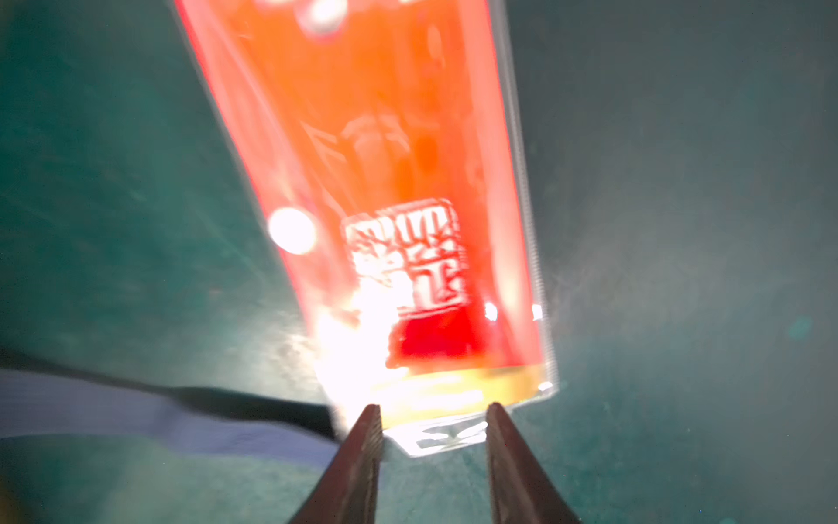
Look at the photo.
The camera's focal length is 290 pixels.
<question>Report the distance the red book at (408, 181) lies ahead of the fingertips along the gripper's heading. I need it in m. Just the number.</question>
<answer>0.027</answer>
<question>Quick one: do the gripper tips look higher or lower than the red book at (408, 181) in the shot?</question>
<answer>lower</answer>
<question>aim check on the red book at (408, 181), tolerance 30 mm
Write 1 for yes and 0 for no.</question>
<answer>0</answer>
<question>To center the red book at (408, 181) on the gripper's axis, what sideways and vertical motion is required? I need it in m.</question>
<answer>left 0.004, up 0.068</answer>
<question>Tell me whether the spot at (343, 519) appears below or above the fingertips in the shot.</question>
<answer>below</answer>
